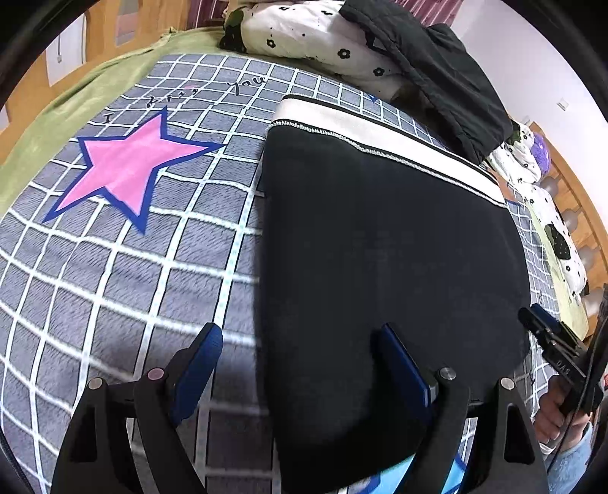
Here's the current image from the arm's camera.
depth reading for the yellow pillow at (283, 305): No yellow pillow in this image
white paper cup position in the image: Not found
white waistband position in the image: (380, 133)
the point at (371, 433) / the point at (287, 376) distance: 5.1cm
